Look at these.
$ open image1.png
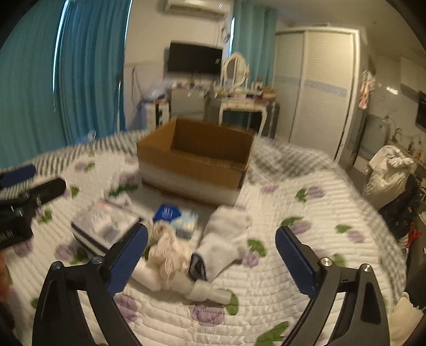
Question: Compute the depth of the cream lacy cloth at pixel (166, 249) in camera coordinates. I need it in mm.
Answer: Roughly 185 mm

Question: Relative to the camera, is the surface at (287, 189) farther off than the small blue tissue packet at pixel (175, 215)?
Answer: Yes

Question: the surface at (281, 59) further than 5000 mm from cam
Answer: No

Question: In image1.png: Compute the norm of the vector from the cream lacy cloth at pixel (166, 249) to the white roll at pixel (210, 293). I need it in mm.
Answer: Roughly 79 mm

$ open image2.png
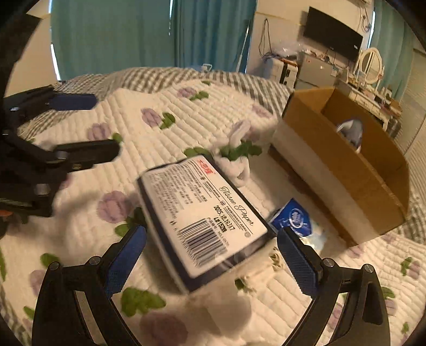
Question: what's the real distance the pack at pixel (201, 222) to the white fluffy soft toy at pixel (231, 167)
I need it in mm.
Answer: Roughly 80 mm

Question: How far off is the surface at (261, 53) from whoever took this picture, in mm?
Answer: Roughly 1488 mm

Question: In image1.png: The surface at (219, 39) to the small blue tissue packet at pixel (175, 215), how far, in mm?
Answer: Roughly 2455 mm

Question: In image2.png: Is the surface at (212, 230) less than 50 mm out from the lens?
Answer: No

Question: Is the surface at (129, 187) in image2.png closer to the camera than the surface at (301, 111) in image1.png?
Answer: Yes

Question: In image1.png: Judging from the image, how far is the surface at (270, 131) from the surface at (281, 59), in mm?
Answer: Roughly 1271 mm

